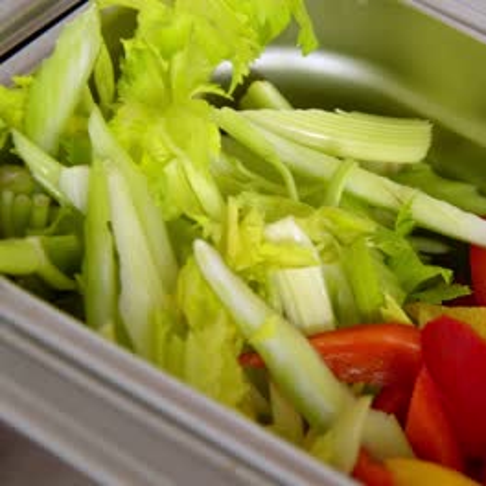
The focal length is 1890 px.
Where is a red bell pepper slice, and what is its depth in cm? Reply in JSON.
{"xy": [365, 354], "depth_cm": 53.1}
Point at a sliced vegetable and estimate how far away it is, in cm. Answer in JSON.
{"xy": [381, 190], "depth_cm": 57.8}
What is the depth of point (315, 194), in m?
0.580
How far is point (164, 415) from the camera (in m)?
0.467
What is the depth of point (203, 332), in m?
0.508
